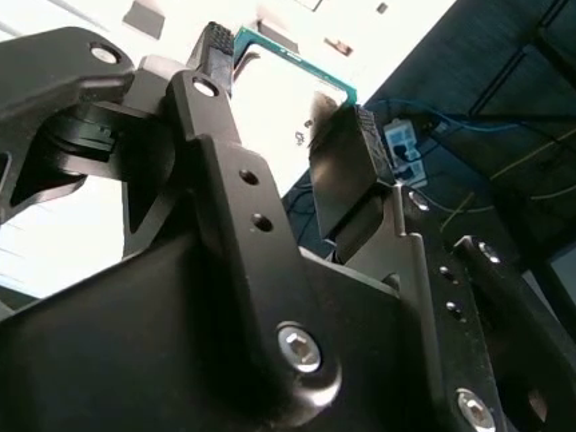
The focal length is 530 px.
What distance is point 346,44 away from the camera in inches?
16.18

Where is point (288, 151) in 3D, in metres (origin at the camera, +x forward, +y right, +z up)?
(0.165, 0.000, 0.020)

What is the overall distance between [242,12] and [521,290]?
1.017 ft

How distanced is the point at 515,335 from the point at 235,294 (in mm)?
77

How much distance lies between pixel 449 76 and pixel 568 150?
451 millimetres

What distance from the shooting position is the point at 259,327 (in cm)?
6.8

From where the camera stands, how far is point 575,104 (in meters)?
1.444

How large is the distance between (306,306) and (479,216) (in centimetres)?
171.1

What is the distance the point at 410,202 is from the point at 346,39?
0.306 m

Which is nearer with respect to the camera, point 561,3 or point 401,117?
point 561,3

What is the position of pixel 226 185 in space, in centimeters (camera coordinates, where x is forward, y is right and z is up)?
(8.7, -1.0, 0.5)

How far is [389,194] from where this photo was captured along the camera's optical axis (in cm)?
13.7

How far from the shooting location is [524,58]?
1342mm

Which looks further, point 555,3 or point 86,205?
point 555,3

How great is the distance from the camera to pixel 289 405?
65 millimetres

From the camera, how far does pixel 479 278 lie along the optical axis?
130 mm

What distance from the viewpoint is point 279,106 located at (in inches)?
6.14

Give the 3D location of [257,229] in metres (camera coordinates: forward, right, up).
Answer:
(0.083, -0.005, -0.002)

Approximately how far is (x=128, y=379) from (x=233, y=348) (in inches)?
0.56

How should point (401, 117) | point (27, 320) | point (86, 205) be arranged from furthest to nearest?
point (401, 117), point (86, 205), point (27, 320)

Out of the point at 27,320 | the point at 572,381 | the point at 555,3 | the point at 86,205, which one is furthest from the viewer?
the point at 555,3

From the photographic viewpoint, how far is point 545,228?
1735 mm
